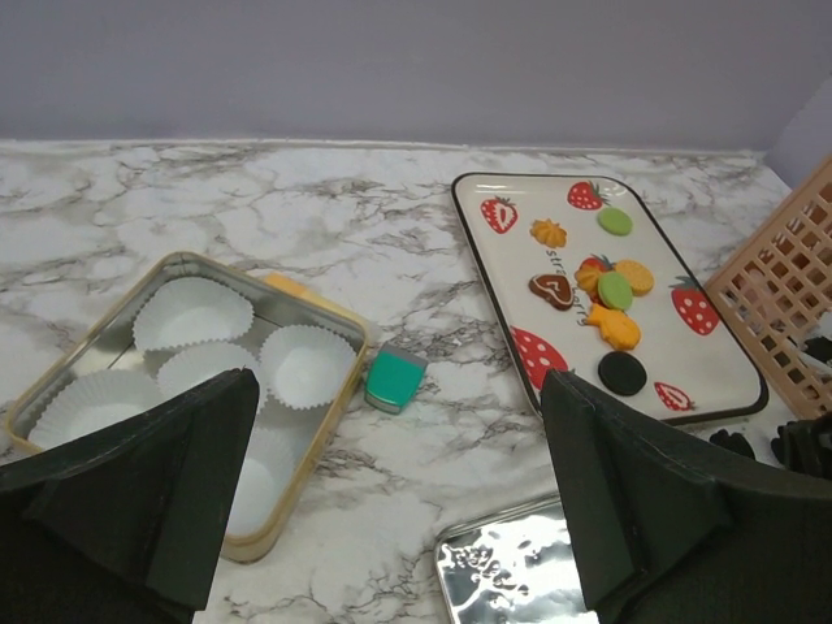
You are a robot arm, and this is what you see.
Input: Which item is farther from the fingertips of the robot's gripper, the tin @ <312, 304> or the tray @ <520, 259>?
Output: The tray
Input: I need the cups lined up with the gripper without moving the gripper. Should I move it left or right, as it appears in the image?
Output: Right
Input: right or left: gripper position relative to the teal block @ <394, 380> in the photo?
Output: Right
